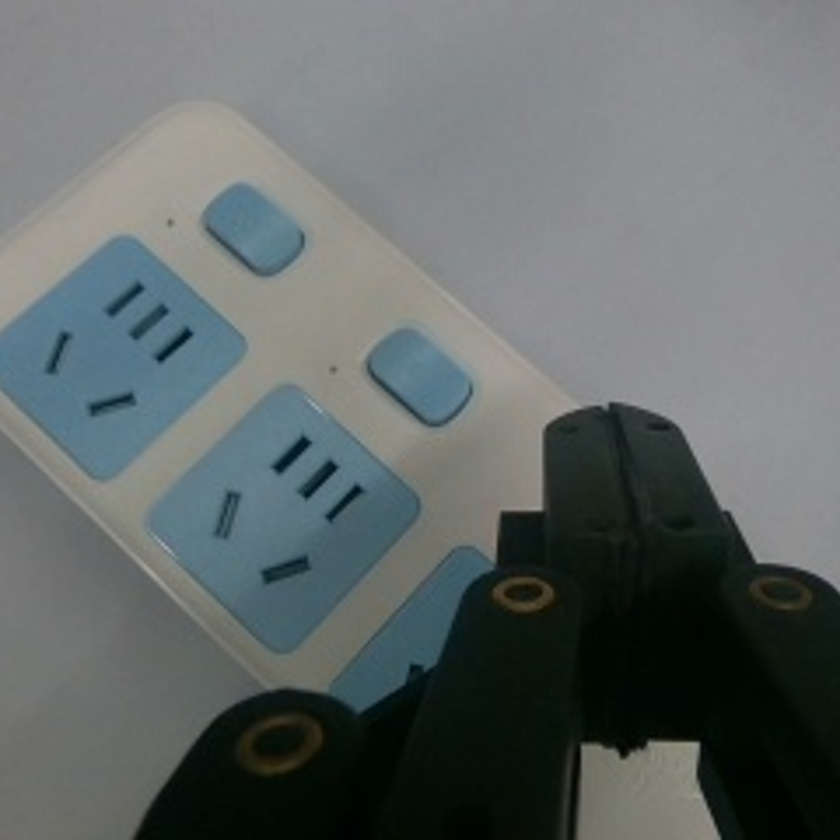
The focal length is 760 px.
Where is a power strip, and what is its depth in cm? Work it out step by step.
Position in the image: (239, 376)
Edges: (122, 547), (396, 252)
Size in the image = √((396 − 122)² + (547 − 252)²) = 403 px
True size ≈ 7.0 cm
Depth = focal length × true size ÷ size in the image = 760 × 7.0 ÷ 403 = 13.2 cm
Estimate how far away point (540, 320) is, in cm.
17.3
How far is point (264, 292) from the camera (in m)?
0.138
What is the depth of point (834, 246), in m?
0.183
